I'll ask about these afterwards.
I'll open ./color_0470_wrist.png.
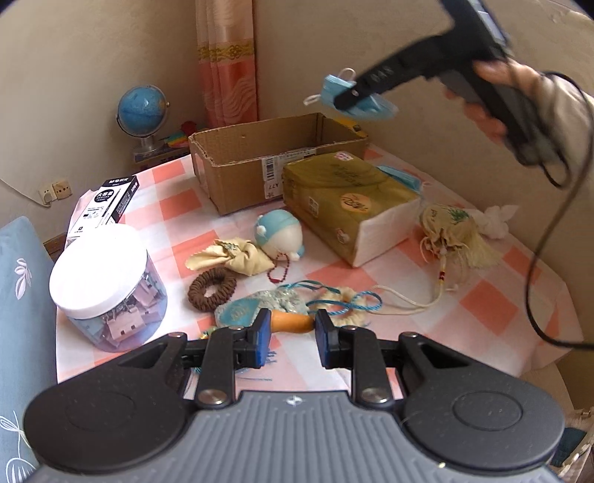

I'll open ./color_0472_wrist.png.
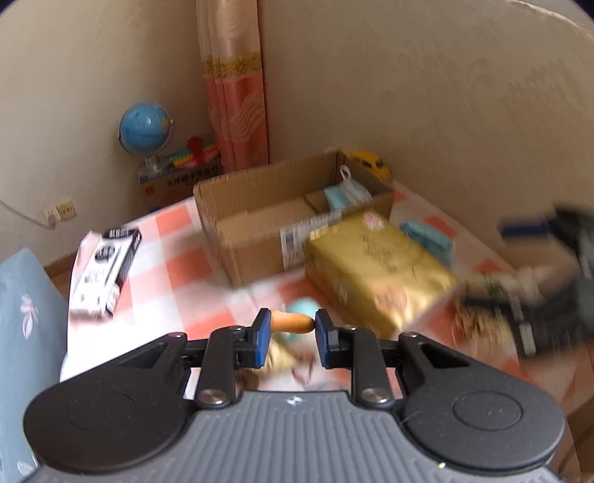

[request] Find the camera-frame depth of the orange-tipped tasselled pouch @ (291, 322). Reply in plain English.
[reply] The camera is separated from the orange-tipped tasselled pouch @ (291, 322) by 15.1 cm.
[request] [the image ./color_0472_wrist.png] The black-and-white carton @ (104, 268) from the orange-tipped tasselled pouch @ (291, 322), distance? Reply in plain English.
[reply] The orange-tipped tasselled pouch @ (291, 322) lies at a distance from the black-and-white carton @ (104, 268) of about 30.0 cm.
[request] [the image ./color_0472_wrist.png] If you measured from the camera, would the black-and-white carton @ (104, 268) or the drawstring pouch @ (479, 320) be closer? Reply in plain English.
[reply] Of the black-and-white carton @ (104, 268) and the drawstring pouch @ (479, 320), the lower depth value goes to the drawstring pouch.
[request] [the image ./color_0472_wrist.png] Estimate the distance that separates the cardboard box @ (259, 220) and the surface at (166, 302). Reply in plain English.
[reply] As the crow flies, the cardboard box @ (259, 220) to the surface at (166, 302) is 17.3 cm.
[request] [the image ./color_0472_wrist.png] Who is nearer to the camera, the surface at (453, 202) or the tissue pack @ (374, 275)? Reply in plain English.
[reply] In the depth comparison of the surface at (453, 202) and the tissue pack @ (374, 275), the closer one is the tissue pack @ (374, 275).
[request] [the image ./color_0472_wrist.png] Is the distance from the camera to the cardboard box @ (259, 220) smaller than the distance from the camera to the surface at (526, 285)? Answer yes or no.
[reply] no
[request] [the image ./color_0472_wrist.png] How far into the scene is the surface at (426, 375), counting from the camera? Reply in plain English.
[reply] The estimated depth of the surface at (426, 375) from the camera is 6.2 cm.
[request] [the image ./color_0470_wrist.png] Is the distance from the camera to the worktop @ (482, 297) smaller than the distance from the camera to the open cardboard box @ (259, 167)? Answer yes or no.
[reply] yes
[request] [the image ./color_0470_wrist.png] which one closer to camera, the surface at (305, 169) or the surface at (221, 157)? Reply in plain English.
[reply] Looking at the surface at (305, 169) and the surface at (221, 157), what sits nearer the lens is the surface at (305, 169).
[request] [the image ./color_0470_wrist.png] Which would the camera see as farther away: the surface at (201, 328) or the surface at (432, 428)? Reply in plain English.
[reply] Of the surface at (201, 328) and the surface at (432, 428), the more remote from the camera is the surface at (201, 328).
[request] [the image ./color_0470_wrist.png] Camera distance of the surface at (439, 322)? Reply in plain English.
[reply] The surface at (439, 322) sits 22.2 cm from the camera.
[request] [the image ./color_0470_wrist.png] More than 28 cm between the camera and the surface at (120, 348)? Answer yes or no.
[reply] no
